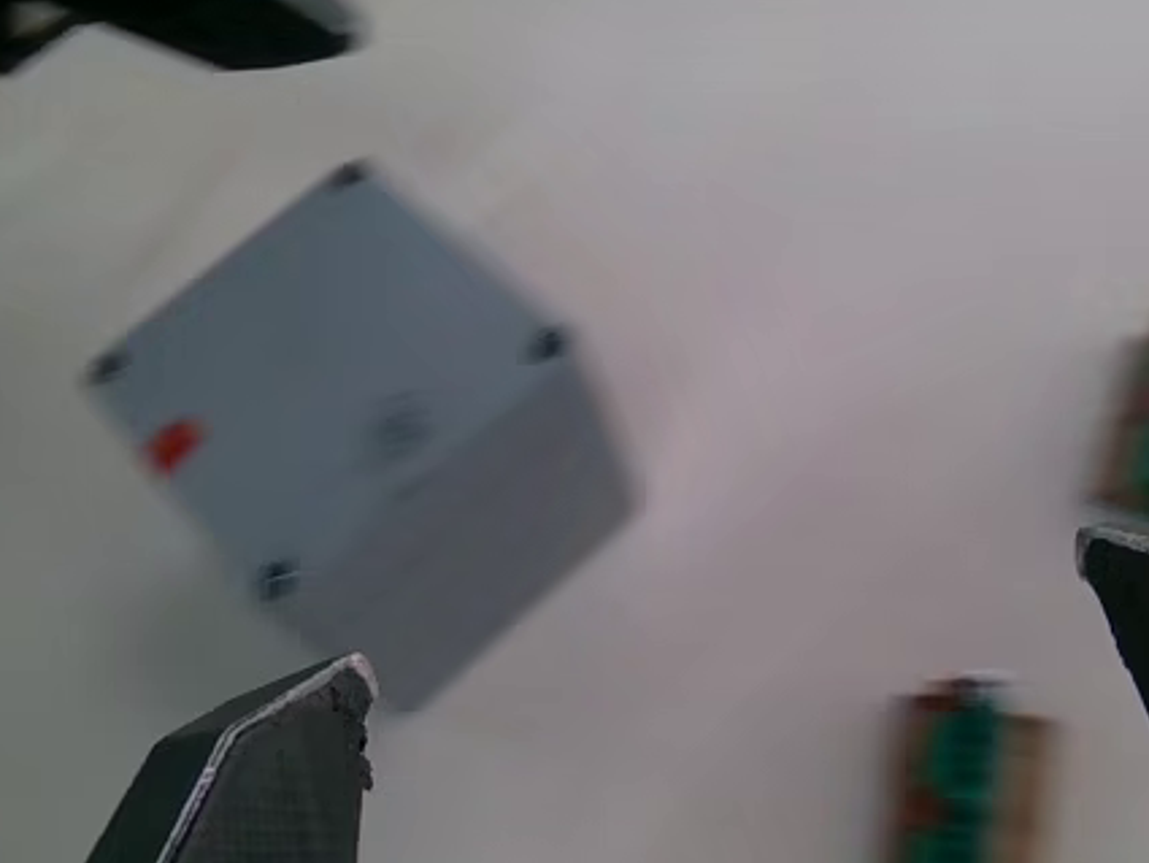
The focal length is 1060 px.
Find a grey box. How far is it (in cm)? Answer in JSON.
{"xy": [363, 423], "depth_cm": 17.4}
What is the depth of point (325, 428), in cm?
17.5
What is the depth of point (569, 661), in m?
0.21
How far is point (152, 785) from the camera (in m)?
0.07
